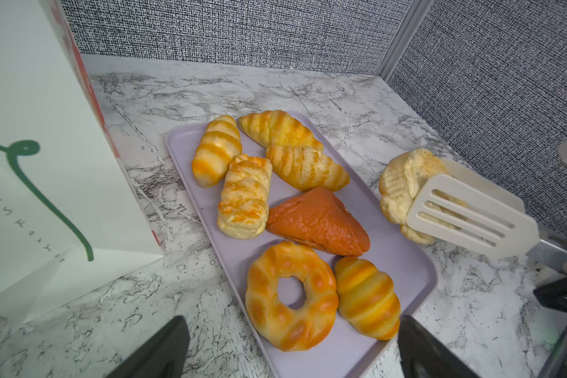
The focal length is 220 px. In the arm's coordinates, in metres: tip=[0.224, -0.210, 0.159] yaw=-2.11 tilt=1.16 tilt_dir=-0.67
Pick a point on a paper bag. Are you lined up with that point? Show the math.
Paper bag: at (58, 232)
Going straight down, the gripper lands at: (242, 363)
Error right in the image: about -0.150 m
Error up in the image: about 0.065 m
Image right, in the arm's axes = (cos(yaw), sin(yaw)) = (cos(-2.11), sin(-2.11)) = (-0.513, -0.858)
Image up, in the arm's axes = (-sin(yaw), cos(yaw)) = (0.858, -0.513)
Move = error right * image right + error up * image up = -0.150 * (-0.513, -0.858) + 0.065 * (0.858, -0.513) = (0.133, 0.095) m
Target = tip + move = (0.224, -0.210) + (0.133, 0.095) = (0.357, -0.115) m
Distance to move = sqrt(0.133^2 + 0.095^2) = 0.163 m
Lined up (within 0.02 m)? 0.163 >= 0.02, so no
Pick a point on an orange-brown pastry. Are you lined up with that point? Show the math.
Orange-brown pastry: at (313, 220)
Going straight down, the gripper lands at: (242, 363)
Error right in the image: about 0.065 m
Error up in the image: about 0.135 m
Image right, in the arm's axes = (cos(yaw), sin(yaw)) = (cos(-2.11), sin(-2.11)) = (-0.513, -0.858)
Image up, in the arm's axes = (-sin(yaw), cos(yaw)) = (0.858, -0.513)
Move = error right * image right + error up * image up = 0.065 * (-0.513, -0.858) + 0.135 * (0.858, -0.513) = (0.082, -0.125) m
Target = tip + move = (0.224, -0.210) + (0.082, -0.125) = (0.306, -0.335) m
Distance to move = sqrt(0.082^2 + (-0.125)^2) = 0.149 m
Lined up (within 0.02 m)? 0.149 >= 0.02, so no
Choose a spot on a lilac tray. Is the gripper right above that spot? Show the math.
Lilac tray: at (322, 370)
Going straight down, the gripper lands at: (242, 363)
Error right in the image: about 0.081 m
Error up in the image: about -0.004 m
Image right, in the arm's axes = (cos(yaw), sin(yaw)) = (cos(-2.11), sin(-2.11)) = (-0.513, -0.858)
Image up, in the arm's axes = (-sin(yaw), cos(yaw)) = (0.858, -0.513)
Move = error right * image right + error up * image up = 0.081 * (-0.513, -0.858) + (-0.004) * (0.858, -0.513) = (-0.045, -0.067) m
Target = tip + move = (0.224, -0.210) + (-0.045, -0.067) = (0.179, -0.277) m
Distance to move = sqrt((-0.045)^2 + (-0.067)^2) = 0.081 m
Lined up (within 0.02 m)? 0.081 >= 0.02, so no
